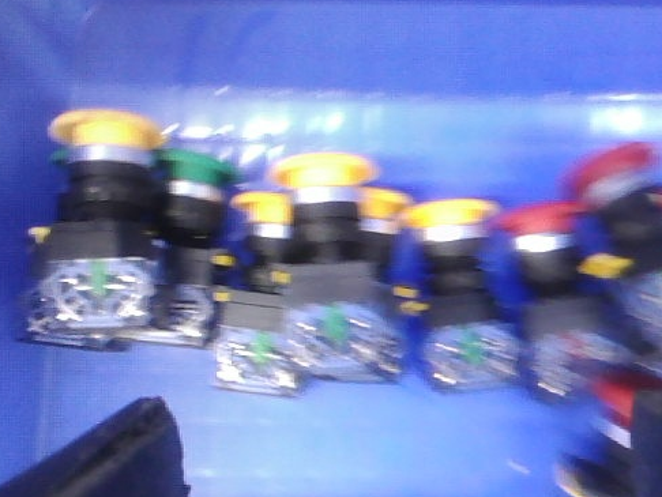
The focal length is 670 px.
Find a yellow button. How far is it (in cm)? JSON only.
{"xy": [79, 127], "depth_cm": 23.7}
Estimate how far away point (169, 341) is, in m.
0.258
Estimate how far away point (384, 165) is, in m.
0.299
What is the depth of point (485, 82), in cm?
30.6
